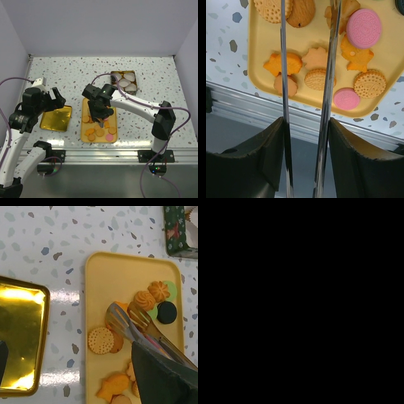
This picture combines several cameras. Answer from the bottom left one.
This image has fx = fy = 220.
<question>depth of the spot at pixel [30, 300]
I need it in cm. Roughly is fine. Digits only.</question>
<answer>35</answer>
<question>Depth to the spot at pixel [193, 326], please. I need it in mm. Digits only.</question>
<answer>504</answer>
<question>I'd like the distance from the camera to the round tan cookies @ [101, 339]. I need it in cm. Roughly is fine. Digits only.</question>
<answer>38</answer>
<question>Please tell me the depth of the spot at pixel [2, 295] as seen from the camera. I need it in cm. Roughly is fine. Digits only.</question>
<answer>33</answer>
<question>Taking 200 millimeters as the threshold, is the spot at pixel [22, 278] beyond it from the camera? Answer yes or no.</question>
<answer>Yes</answer>
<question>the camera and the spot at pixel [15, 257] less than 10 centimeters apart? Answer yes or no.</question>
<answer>No</answer>
